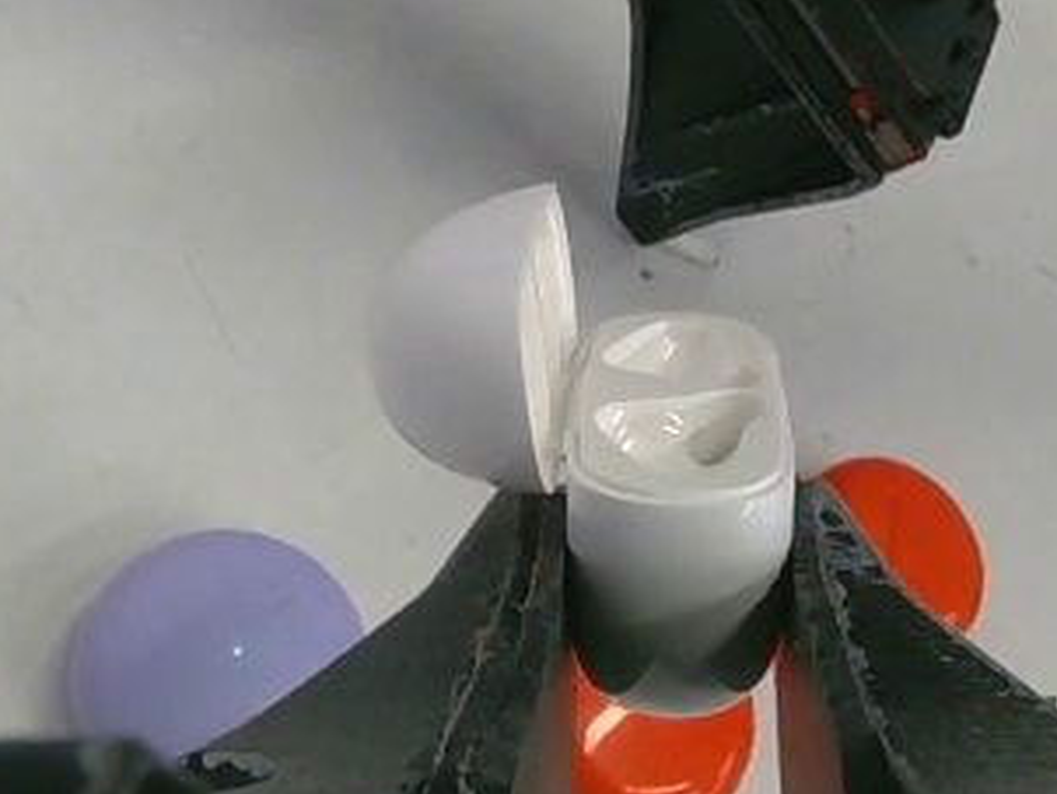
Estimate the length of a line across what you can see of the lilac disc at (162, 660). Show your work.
Physical size ~ 4.7 cm
Edges: (73, 723), (308, 558)
Apparent size = sqrt((308 - 73)**2 + (723 - 558)**2) = 287 px
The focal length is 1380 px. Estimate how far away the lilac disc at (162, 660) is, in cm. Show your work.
Distance from the camera = focal length * physical size / apparent size = 1380 * 4.7 / 287 = 22.6 cm
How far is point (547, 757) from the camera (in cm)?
9.6
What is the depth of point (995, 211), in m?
0.425
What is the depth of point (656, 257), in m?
0.350
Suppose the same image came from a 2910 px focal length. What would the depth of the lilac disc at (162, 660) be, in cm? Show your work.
Distance from the camera = focal length * physical size / apparent size = 2910 * 4.7 / 287 = 47.7 cm
